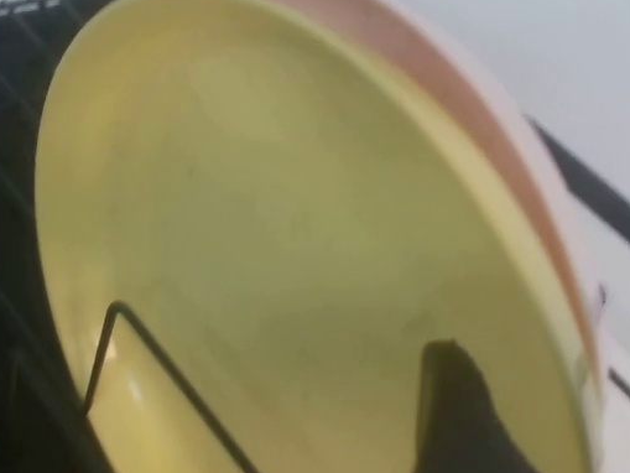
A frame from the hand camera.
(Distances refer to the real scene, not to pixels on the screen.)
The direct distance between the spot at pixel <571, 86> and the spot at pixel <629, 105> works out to 2.5 cm.
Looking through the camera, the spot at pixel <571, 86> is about 31.6 cm away.
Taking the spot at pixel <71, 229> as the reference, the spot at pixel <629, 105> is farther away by 6.9 cm.
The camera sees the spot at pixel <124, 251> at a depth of 23.4 cm.
